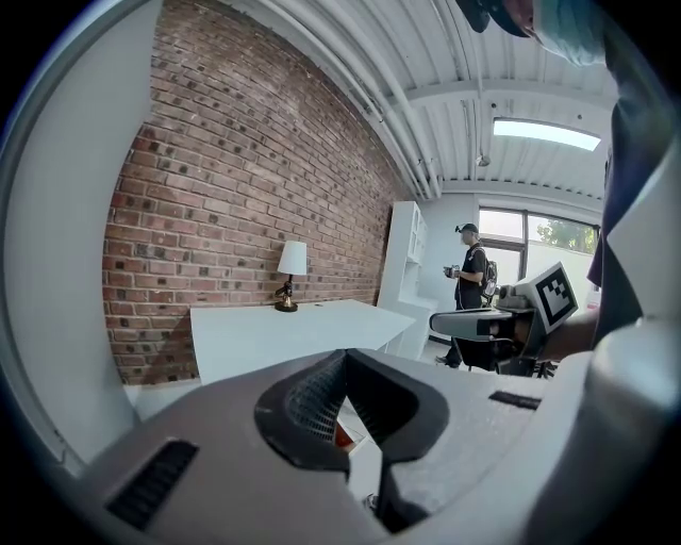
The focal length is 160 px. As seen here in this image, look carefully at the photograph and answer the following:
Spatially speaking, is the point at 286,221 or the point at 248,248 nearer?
the point at 248,248

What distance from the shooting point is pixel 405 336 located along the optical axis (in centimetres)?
170.6

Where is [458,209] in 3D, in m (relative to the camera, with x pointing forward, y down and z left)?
(2.525, -1.130, -2.138)

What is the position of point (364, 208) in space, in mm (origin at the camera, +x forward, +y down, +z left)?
(1523, -609, -209)

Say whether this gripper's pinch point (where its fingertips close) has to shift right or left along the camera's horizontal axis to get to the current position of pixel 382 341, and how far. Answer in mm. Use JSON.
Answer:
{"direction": "right", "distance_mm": 173}

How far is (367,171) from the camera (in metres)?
1.479

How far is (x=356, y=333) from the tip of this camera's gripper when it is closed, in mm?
682

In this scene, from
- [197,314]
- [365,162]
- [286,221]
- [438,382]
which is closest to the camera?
[438,382]

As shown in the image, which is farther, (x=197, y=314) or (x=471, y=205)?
(x=471, y=205)

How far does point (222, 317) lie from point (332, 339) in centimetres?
48.4

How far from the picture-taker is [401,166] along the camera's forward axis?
6.805 ft

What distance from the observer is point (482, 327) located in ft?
0.482

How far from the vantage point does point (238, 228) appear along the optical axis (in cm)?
69.7

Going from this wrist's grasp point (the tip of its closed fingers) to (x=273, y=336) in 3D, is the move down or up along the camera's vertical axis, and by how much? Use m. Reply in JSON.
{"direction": "down", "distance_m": 0.203}

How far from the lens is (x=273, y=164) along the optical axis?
0.763m

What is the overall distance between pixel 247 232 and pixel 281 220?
21.3cm

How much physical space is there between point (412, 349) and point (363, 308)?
0.981 m

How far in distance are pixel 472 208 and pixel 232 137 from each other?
3467mm

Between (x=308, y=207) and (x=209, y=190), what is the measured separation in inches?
23.04

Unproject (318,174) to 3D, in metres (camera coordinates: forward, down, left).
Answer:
(1.019, -0.668, 0.171)

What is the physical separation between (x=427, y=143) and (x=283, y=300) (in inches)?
107.84

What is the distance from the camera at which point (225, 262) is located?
0.669 m

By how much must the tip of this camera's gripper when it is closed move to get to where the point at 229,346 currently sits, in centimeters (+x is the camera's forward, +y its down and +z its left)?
(30.8, 19.0, 36.8)

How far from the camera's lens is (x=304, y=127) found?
84.6 centimetres

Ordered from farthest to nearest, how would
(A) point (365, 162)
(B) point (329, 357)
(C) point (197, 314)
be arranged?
(A) point (365, 162) > (C) point (197, 314) > (B) point (329, 357)

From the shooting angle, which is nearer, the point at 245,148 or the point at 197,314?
the point at 197,314

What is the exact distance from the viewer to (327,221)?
1.160m
